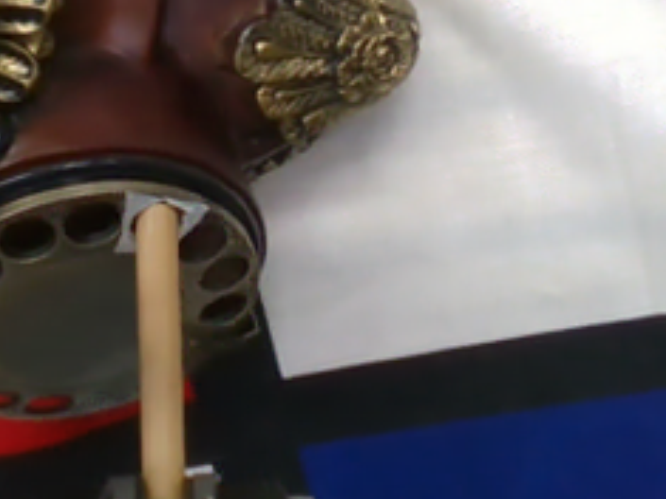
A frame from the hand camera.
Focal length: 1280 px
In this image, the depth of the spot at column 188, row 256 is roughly 28 centimeters.
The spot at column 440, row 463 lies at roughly 38 centimeters from the camera.
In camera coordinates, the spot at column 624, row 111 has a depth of 34 centimeters.
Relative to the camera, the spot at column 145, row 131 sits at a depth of 27 centimeters.
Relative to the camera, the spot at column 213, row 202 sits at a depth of 27 centimeters.
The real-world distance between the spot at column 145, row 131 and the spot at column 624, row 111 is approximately 14 centimeters.
